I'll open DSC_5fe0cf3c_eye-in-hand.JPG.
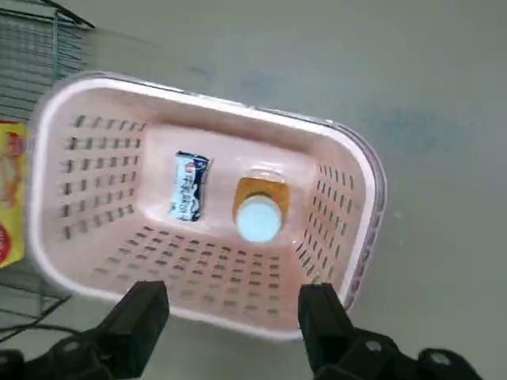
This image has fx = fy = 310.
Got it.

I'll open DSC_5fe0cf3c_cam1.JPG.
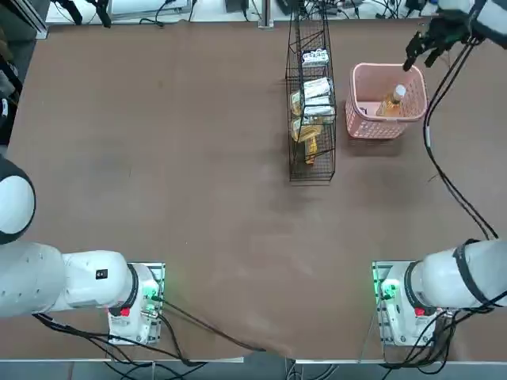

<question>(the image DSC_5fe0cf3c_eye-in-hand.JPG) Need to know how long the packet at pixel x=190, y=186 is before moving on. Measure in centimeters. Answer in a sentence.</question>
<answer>I make the packet at pixel x=190, y=186 about 9.0 cm.</answer>
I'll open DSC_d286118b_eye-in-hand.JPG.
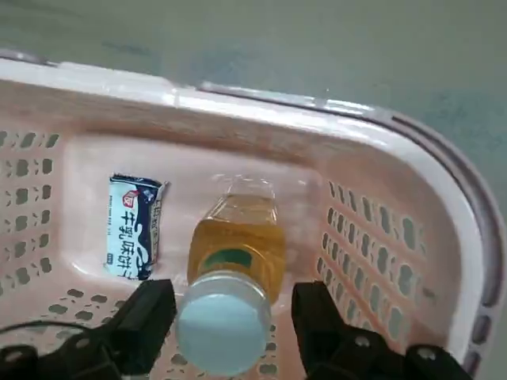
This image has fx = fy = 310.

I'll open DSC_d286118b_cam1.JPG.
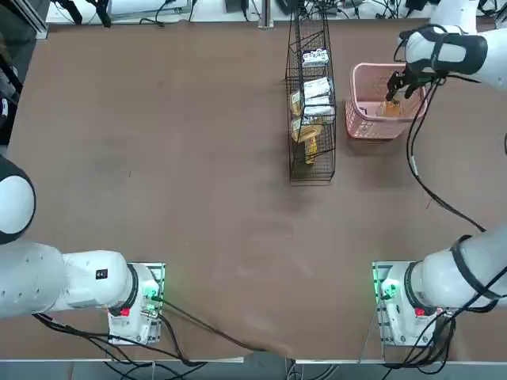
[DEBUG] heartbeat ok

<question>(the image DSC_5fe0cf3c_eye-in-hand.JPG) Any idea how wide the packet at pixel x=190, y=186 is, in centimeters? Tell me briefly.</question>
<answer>Somewhere near 4.0 cm.</answer>
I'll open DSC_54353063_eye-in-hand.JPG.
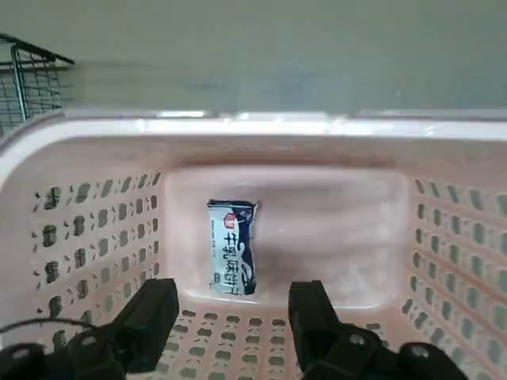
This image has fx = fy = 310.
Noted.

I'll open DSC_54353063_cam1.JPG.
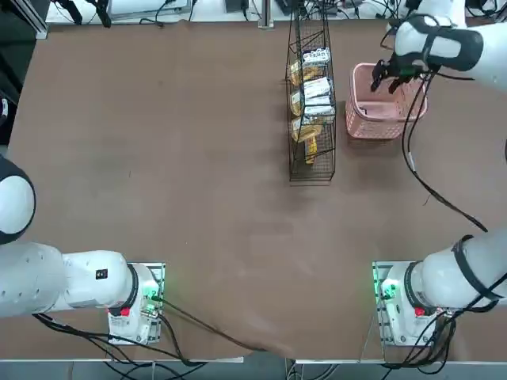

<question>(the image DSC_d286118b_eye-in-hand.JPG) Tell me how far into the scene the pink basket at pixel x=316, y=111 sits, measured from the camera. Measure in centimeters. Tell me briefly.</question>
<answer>10.3 cm from the camera.</answer>
